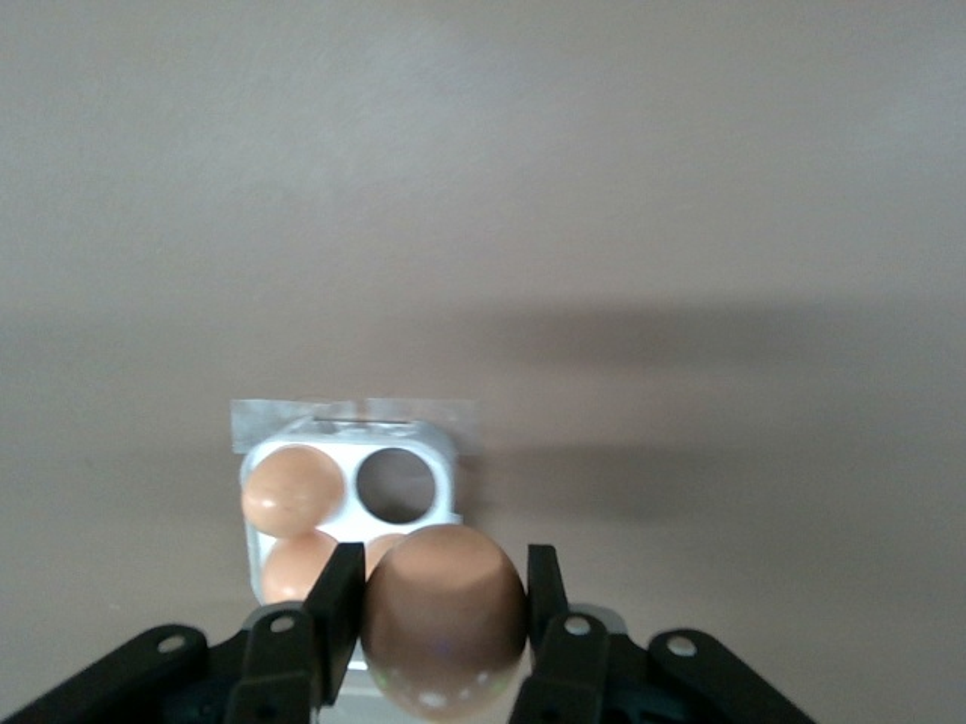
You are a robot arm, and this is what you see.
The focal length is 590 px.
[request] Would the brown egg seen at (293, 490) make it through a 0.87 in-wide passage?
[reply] Nope
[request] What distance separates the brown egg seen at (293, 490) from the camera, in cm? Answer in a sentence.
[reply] Looking through the camera, the brown egg seen at (293, 490) is about 23.8 cm away.
